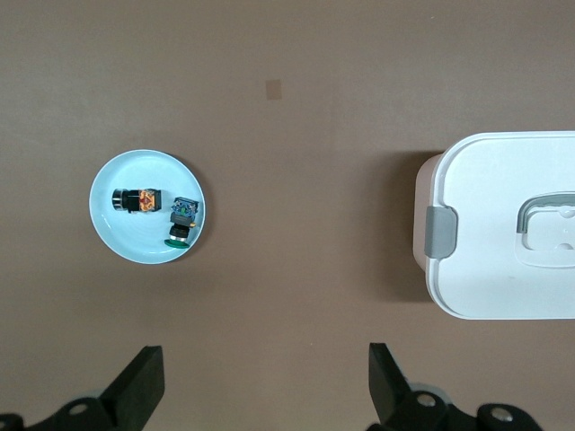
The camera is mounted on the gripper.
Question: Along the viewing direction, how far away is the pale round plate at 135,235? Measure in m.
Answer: It's roughly 0.579 m from the lens.

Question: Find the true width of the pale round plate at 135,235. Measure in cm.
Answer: My estimate is 18.3 cm.

